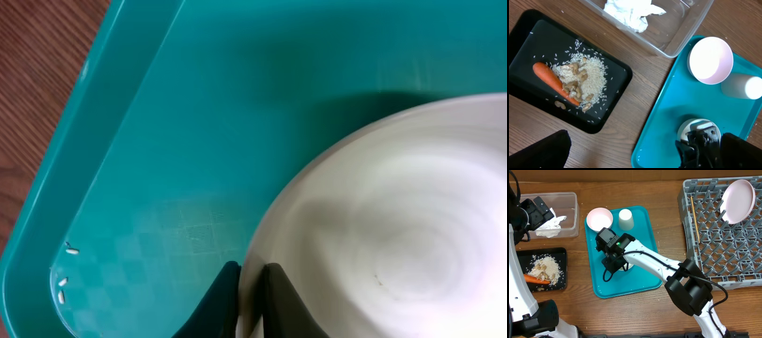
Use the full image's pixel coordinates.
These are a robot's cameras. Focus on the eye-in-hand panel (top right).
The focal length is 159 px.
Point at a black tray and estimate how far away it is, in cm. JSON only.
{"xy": [518, 39], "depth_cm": 35.7}
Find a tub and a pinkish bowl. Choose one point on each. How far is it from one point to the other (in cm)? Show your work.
Tub: at (684, 28), depth ≈ 38.1 cm
Pinkish bowl: at (711, 60), depth ≈ 43.2 cm
Gap across the image ≈ 10.9 cm
Depth gap = 43.2 - 38.1 = 5.1 cm
Straight-line distance = √(gap across the image² + depth gap²) = √(10.9² + 5.1²) = 12.0 cm
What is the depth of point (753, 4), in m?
0.459
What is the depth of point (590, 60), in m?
0.390
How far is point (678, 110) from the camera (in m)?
0.444
